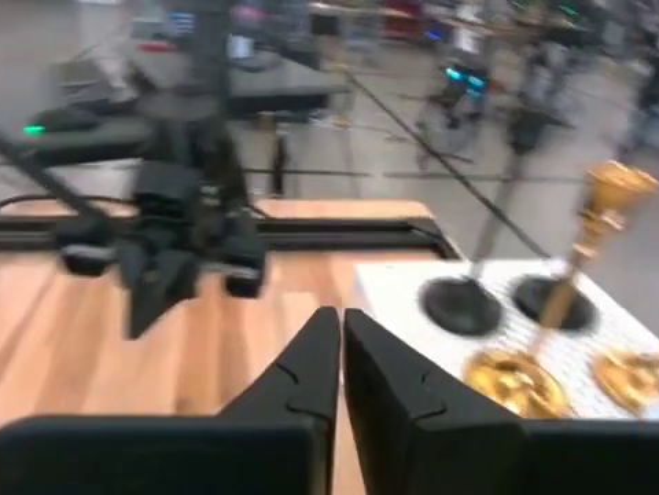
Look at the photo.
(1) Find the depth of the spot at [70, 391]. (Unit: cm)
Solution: 43.5
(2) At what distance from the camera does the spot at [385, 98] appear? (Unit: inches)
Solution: 176.1
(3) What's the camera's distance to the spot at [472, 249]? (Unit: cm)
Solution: 242.1
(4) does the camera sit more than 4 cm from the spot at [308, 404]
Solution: Yes.
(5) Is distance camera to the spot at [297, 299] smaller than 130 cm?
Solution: Yes.
